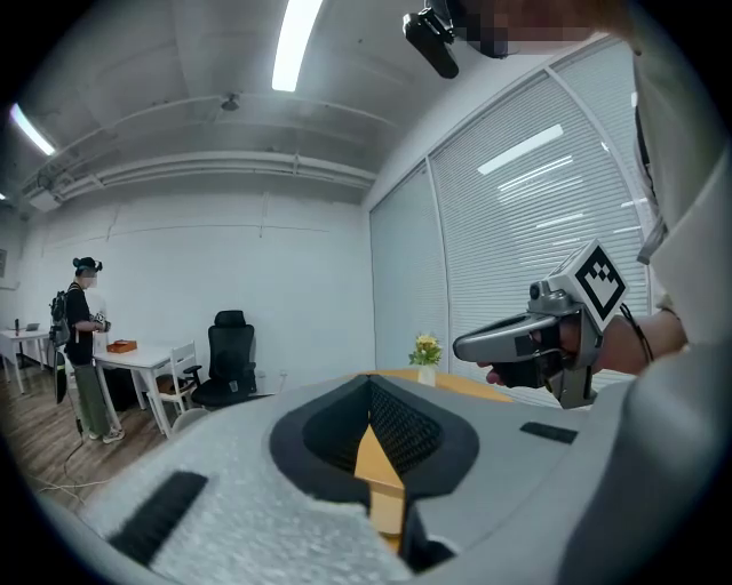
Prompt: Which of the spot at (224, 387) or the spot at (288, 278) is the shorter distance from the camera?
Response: the spot at (224, 387)

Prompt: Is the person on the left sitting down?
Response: No, the person is standing.

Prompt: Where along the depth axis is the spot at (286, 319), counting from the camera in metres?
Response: 1.98 m

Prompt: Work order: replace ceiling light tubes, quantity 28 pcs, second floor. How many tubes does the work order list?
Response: 28 pcs

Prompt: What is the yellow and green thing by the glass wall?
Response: A bunch of flowers

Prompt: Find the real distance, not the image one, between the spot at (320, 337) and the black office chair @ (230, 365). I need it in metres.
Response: 1.09 m

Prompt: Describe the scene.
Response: A wide fisheye view shows a white-walled room with a wood-look floor, ceiling lights and glass panels with blinds. A person wearing a headset and backpack stands at a white table on the left, near some chairs. In the foreground are grey and black gripper parts, and a hand on the right holds a device with a black-and-white marker.

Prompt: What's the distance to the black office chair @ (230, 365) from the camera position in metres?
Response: 1.47 m

